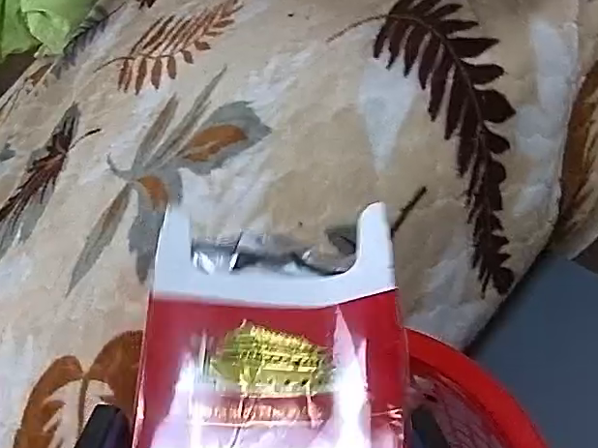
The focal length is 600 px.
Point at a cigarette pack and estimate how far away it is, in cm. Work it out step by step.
Location: (272, 427)
Opposite edges: (138, 403), (405, 403)
Size in the image = 405 - 138 = 267 px
Real size ~ 5.3 cm
Distance = focal length * real size / size in the image = 600 * 5.3 / 267 = 11.9 cm
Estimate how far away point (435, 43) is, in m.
0.316
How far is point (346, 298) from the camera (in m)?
0.127
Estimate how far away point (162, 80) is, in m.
0.486
